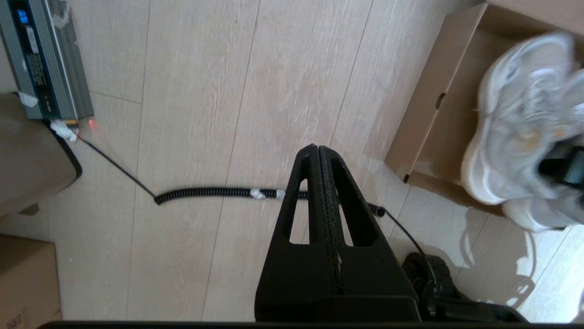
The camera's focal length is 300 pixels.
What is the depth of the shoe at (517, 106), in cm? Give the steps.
Real size ≈ 25.4 cm
Endpoints: (505, 200), (527, 40)
Size in the image = sqrt((527 - 505)^2 + (200 - 40)^2) = 162 px
Depth = focal length * real size / size in the image = 300 * 25.4 / 162 = 47.0 cm
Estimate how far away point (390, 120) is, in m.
0.62
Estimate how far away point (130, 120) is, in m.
0.64
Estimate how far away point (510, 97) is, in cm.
46.8
